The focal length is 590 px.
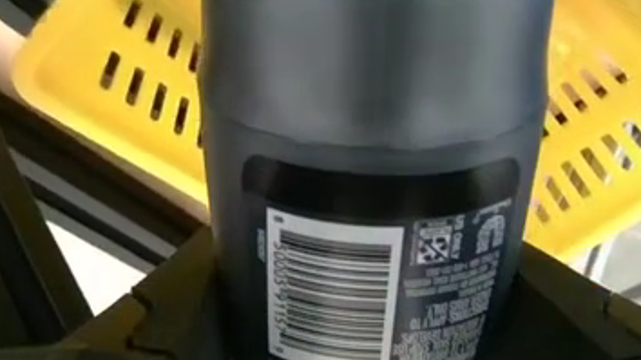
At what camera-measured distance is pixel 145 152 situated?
5.73 inches

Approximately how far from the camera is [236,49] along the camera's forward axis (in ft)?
0.223

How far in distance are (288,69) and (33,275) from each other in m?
0.062

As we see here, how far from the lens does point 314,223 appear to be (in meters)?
0.070

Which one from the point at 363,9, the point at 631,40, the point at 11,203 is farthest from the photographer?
the point at 631,40

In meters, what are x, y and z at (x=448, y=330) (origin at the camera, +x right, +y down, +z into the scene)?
(0.017, 0.019, 0.079)

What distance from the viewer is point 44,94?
0.131 meters

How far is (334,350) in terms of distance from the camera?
7.8 cm

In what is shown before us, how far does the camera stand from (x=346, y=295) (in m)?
0.074

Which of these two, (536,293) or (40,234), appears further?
(40,234)

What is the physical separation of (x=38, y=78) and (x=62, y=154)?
8.5cm

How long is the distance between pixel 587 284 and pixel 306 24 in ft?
0.165

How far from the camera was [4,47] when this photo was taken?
0.592ft

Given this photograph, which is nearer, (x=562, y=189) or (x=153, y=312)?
(x=153, y=312)

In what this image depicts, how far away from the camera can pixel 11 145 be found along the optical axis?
191 millimetres

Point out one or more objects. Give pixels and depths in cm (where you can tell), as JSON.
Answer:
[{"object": "yellow tray", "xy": [151, 44]}, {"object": "dark grey bottle", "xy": [375, 78], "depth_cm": 6.3}]

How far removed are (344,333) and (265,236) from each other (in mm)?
16

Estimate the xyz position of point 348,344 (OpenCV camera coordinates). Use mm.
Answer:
(3, 21, 77)
